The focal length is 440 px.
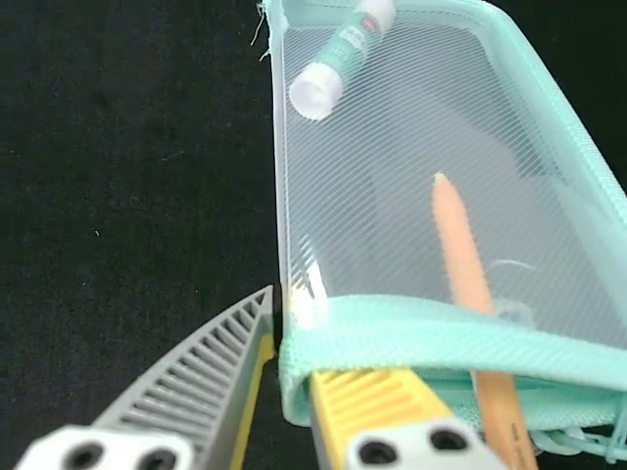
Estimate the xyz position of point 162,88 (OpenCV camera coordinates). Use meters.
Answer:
(-0.074, -0.073, 0.234)

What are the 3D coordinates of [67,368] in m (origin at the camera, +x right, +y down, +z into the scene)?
(-0.123, 0.073, 0.233)

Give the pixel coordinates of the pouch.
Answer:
(392, 196)

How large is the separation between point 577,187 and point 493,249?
0.045 metres

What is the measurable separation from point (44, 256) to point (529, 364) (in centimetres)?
22.7

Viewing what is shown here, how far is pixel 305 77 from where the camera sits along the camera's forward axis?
0.194 metres

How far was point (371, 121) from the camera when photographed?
19.7 centimetres

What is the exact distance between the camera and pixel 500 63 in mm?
220

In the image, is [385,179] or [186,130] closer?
[385,179]

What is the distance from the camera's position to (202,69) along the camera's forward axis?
0.235 m

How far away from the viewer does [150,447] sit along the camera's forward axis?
70 mm

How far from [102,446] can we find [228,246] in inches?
6.59

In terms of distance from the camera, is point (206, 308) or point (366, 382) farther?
point (206, 308)

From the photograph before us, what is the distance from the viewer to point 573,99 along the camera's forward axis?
0.241 meters

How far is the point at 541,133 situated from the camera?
198mm

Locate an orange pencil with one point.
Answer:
[460, 265]

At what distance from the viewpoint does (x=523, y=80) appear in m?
0.208

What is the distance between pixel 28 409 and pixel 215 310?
0.360ft

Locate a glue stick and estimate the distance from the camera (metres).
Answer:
(338, 54), 0.204 metres

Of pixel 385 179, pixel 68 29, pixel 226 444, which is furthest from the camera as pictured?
pixel 68 29
